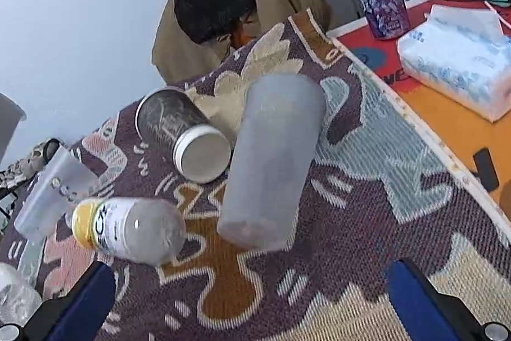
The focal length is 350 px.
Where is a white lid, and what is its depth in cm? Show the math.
Position in the image: (203, 156)
Opposite edges: (181, 174), (222, 133)
Size in the image = √((222 − 181)² + (174 − 133)²) = 58 px
True size ≈ 6.2 cm
Distance from the camera = focal length × true size ÷ size in the image = 350 × 6.2 ÷ 58 = 37.4 cm
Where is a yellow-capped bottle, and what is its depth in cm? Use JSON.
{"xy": [132, 227], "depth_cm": 29.9}
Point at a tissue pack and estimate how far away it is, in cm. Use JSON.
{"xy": [470, 64], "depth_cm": 26.5}
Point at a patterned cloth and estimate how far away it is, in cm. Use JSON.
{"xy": [307, 340], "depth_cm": 21.1}
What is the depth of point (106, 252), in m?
0.330
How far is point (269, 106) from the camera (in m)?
0.312
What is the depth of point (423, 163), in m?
0.271
